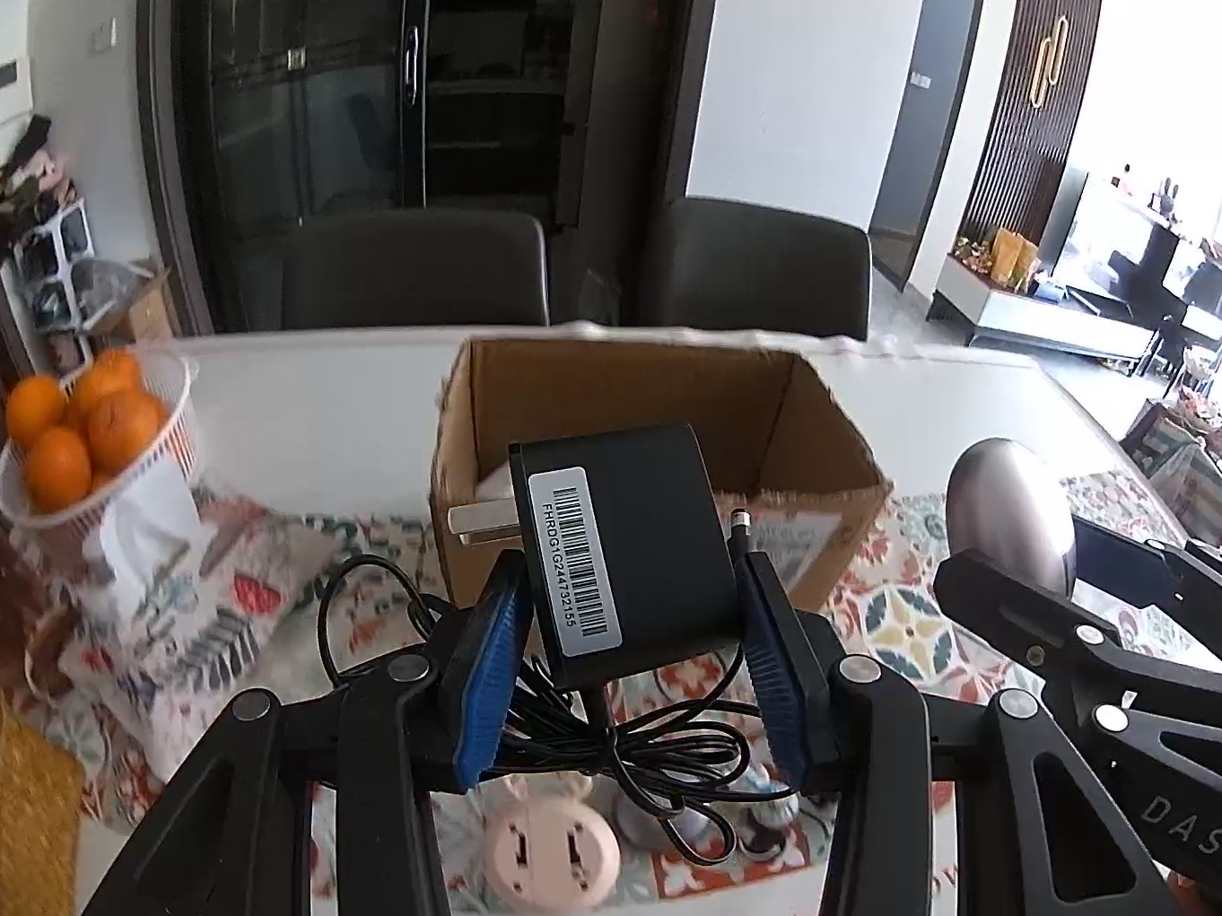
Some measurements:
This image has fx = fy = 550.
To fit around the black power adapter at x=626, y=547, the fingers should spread 41 mm.
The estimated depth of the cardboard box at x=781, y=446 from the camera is 411 mm.
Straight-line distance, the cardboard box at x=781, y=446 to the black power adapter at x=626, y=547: 322 mm.
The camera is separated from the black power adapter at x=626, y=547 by 109 mm.
